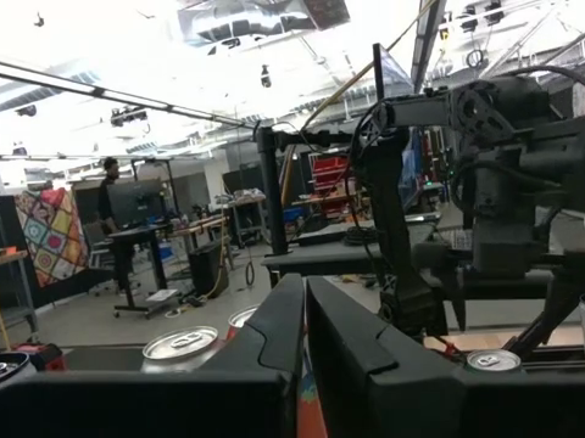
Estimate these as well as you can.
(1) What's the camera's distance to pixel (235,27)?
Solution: Roughly 4.034 metres
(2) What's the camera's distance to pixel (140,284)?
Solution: Roughly 4.616 metres
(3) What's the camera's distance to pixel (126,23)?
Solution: Roughly 3.750 metres
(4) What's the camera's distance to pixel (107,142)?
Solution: Roughly 5.151 metres
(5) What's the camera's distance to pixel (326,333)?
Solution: Roughly 0.082 metres
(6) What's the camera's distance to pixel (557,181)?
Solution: Roughly 0.369 metres
